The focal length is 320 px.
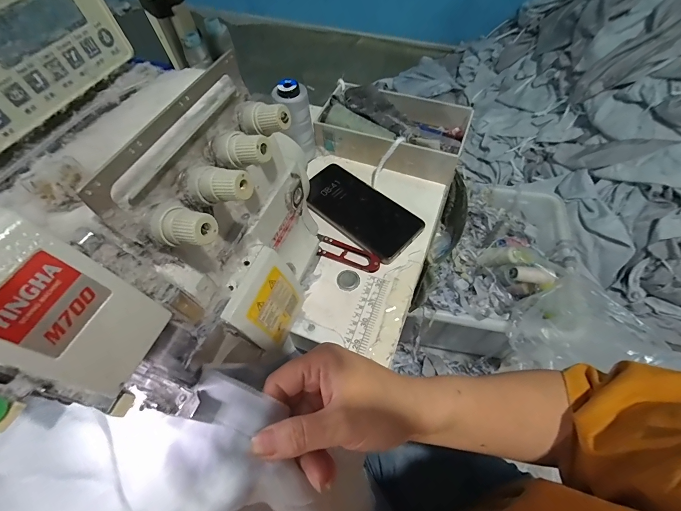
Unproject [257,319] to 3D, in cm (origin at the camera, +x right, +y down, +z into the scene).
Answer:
(-6.8, 5.2, 26.3)

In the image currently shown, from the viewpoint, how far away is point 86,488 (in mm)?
186

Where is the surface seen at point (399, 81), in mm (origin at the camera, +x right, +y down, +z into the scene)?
(370, -1100, 2025)

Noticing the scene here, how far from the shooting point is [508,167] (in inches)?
61.84

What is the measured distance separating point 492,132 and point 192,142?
5.719ft

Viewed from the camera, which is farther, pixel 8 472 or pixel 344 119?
pixel 344 119

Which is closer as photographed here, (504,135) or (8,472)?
(8,472)

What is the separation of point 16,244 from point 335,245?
0.303 m

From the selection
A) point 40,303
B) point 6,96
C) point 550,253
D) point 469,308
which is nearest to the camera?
point 40,303

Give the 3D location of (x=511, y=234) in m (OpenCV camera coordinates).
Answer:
(0.520, -0.065, 0.973)

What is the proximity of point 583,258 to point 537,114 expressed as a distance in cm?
79.5

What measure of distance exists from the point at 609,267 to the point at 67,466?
1579mm

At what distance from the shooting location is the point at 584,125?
1.446 meters

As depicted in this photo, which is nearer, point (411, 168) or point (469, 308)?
point (411, 168)

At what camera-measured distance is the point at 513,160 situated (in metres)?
1.568

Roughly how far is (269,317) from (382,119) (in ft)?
1.089

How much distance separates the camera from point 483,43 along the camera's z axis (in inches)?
82.29

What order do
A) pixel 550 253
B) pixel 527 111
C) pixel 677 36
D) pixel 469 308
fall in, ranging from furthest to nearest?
pixel 527 111
pixel 677 36
pixel 550 253
pixel 469 308

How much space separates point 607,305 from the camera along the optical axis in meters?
0.740

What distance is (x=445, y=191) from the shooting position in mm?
454

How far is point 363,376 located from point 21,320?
17.4cm

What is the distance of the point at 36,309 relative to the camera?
0.122 meters

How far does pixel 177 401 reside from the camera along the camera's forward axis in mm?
207
